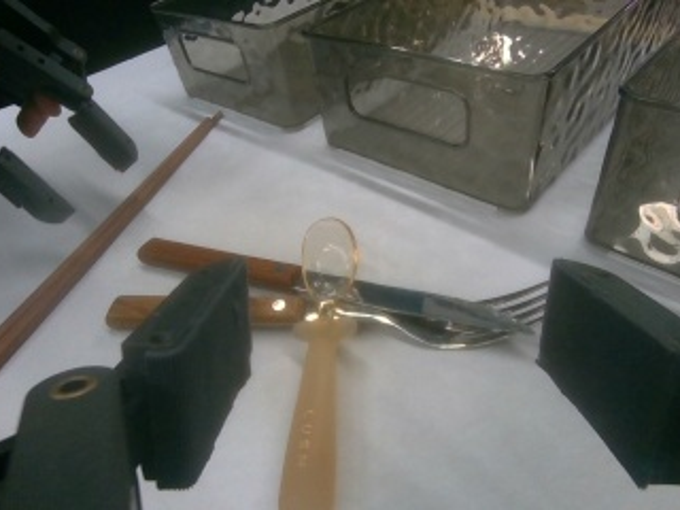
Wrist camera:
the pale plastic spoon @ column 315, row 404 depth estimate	16.3 centimeters
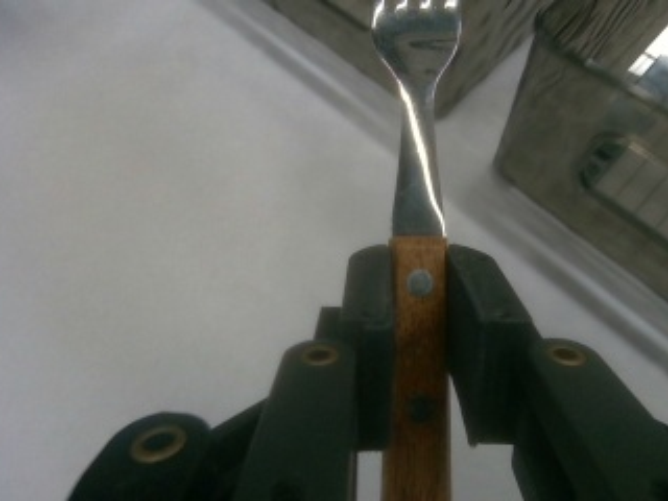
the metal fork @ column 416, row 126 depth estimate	9.6 centimeters
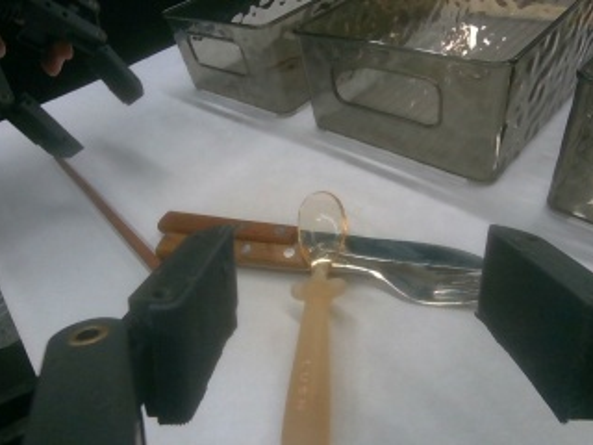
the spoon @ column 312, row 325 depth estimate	17.6 centimeters
